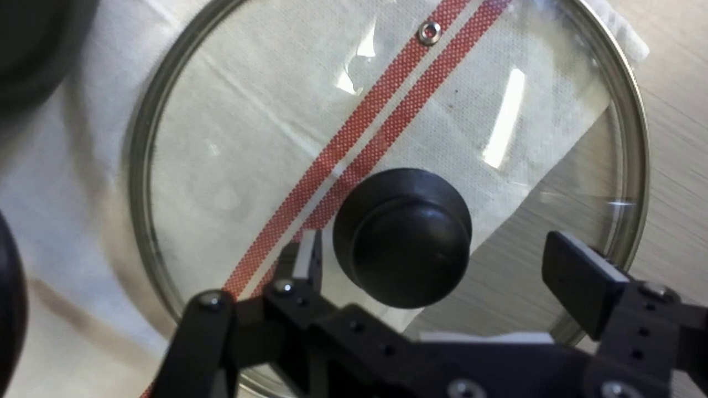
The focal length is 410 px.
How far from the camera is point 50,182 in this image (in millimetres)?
198

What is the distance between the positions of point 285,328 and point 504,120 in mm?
146

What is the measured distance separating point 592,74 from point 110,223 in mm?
246

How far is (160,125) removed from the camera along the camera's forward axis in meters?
0.19

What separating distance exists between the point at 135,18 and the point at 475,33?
0.500 ft

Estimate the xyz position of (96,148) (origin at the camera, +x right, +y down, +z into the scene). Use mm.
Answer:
(-123, -25, 194)

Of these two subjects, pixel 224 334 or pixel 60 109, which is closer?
pixel 224 334

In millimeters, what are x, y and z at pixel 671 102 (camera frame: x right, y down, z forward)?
(156, -48, 199)

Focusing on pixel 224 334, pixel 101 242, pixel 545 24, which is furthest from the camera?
pixel 101 242

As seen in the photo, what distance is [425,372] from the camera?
0.08 metres

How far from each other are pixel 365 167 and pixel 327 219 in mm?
33

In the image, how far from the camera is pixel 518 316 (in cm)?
22.8

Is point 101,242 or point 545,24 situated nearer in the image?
point 545,24

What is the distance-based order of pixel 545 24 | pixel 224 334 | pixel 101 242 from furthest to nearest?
pixel 101 242 > pixel 545 24 > pixel 224 334

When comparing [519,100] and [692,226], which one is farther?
[692,226]

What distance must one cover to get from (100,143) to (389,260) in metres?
0.15

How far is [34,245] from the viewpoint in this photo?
206 mm

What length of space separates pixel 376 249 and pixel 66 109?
15.7cm

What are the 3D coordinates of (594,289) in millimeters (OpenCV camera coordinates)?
(76, 28, 128)

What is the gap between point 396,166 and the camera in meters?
0.20

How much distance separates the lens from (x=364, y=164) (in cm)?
20.0

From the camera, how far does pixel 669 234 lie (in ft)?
0.72

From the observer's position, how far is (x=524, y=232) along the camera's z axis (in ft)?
0.70
